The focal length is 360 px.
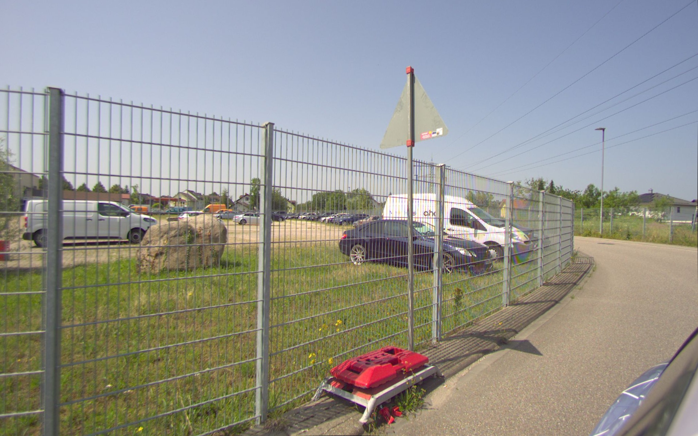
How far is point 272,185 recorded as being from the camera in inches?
103

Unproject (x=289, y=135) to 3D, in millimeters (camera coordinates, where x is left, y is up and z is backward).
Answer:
(397, 540, -2595)

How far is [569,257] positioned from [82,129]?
41.4 ft

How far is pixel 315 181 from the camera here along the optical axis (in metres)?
2.93

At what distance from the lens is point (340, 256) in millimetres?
12552

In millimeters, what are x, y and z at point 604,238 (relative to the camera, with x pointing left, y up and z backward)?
(-17453, -1568, -24173)

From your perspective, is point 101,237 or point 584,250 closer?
point 101,237

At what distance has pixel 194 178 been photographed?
230 cm

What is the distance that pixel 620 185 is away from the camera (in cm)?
6551

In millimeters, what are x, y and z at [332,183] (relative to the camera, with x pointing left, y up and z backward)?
(97, 246, -3053)

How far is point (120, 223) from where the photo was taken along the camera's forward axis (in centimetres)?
1592

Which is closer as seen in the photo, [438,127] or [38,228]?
[438,127]

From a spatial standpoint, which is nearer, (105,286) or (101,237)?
(105,286)

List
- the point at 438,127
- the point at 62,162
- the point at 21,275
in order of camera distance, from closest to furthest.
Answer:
1. the point at 62,162
2. the point at 438,127
3. the point at 21,275

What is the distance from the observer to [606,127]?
84.5 feet

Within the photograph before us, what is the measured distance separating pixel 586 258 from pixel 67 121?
52.2 feet

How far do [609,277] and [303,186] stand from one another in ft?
32.8

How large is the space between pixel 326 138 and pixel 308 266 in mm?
7269

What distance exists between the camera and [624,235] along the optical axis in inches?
953

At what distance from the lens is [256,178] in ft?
8.51

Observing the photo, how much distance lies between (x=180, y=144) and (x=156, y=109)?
234 millimetres

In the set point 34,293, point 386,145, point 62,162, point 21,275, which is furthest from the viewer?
point 21,275

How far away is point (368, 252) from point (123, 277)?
6.20 meters
